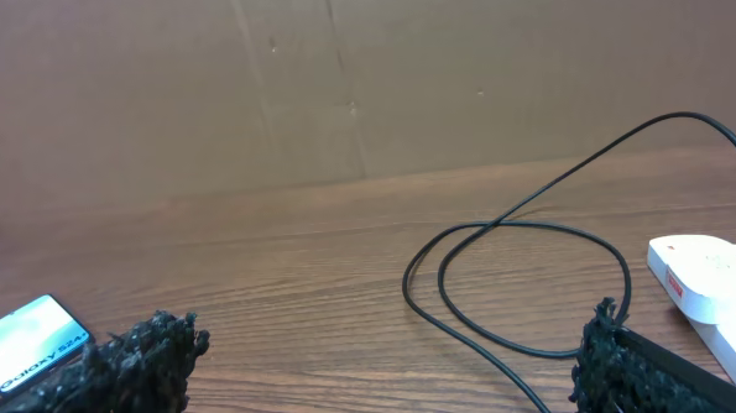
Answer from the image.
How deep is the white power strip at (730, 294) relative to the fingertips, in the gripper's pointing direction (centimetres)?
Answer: About 13.0 cm
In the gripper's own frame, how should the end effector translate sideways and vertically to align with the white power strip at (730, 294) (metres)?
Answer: Right 0.214 m, then down 0.094 m
